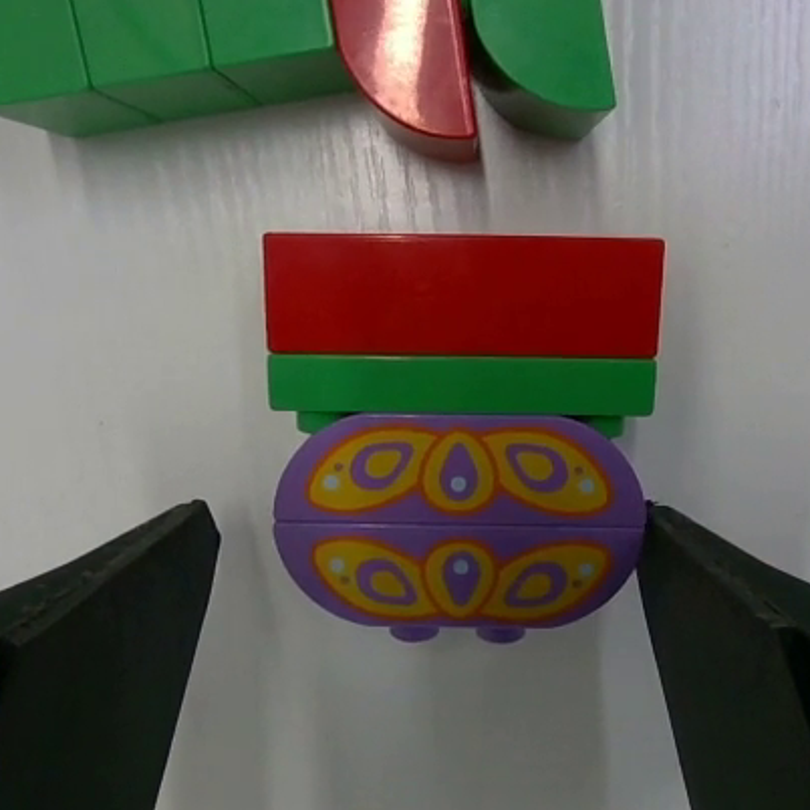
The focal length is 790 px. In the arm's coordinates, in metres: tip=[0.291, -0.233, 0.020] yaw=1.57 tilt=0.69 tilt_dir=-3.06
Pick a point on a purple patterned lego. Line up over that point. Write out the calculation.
Purple patterned lego: at (460, 524)
Where the gripper would land: (421, 526)
Offset right in the picture ≈ 0.009 m
Offset up in the picture ≈ 0.007 m
Picture right, in the arm's axes = (cos(yaw), sin(yaw)) = (cos(1.57), sin(1.57)) = (0.001, 1.000)
Picture up, in the arm's axes = (-sin(yaw), cos(yaw)) = (-1.000, 0.001)
Move = offset right · picture right + offset up · picture up = 0.009 · (0.001, 1.000) + 0.007 · (-1.000, 0.001) = (-0.007, 0.009) m
Goal = tip + move = (0.291, -0.233) + (-0.007, 0.009) = (0.284, -0.224) m
Distance to move = √((-0.007)² + 0.009²) = 0.011 m
Lined up before moving (within 0.02 m)? 0.011 < 0.02, so yes
